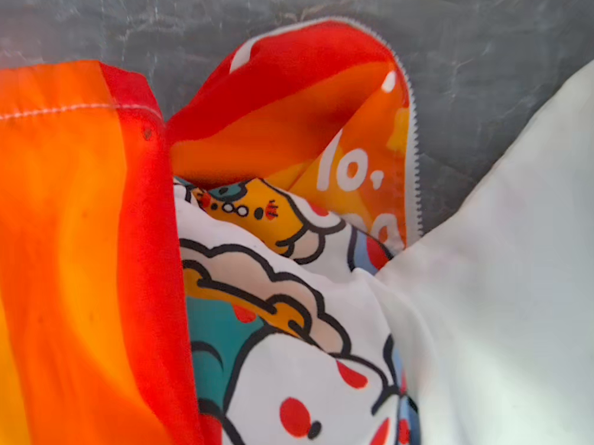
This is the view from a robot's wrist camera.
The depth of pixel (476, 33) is 24.1 centimetres.
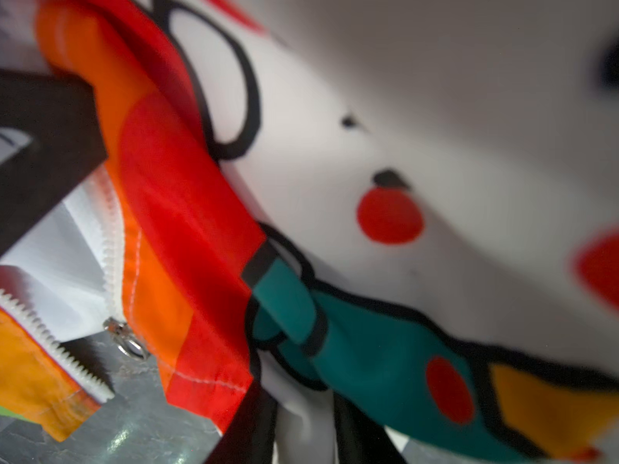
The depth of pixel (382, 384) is 6.5 centimetres.
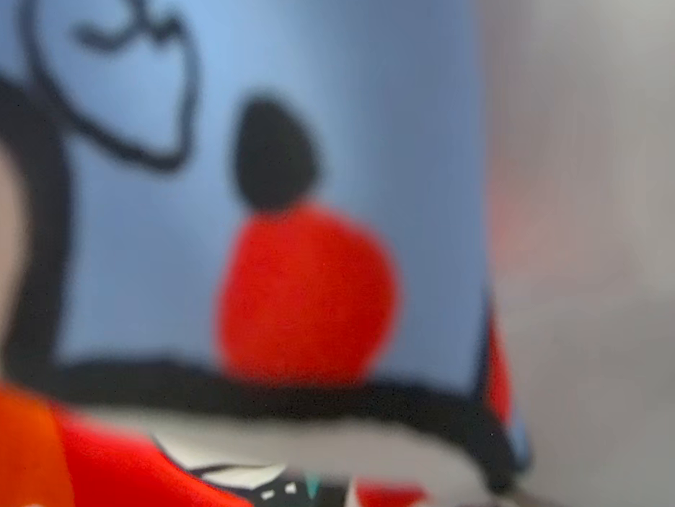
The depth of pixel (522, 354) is 9.3 centimetres.
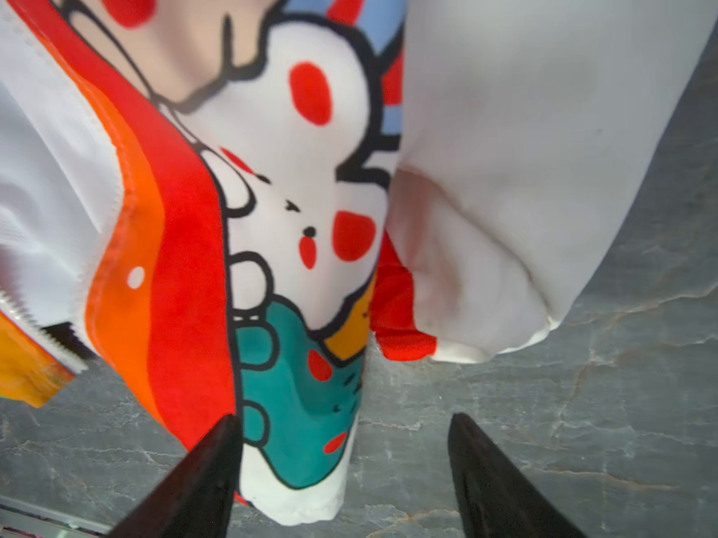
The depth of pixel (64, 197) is 13.6 centimetres.
